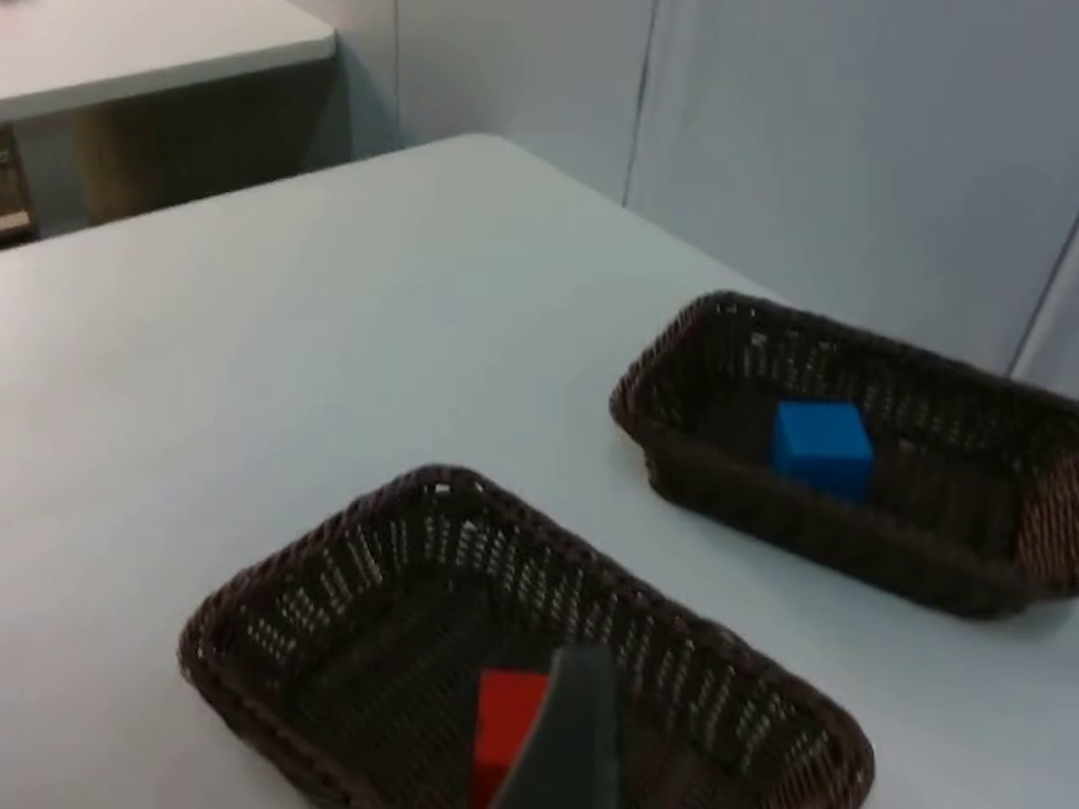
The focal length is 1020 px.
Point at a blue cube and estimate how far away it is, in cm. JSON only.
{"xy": [821, 450], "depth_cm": 61.8}
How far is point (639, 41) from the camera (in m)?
0.904
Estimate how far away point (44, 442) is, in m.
0.672
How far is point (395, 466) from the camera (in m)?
0.680
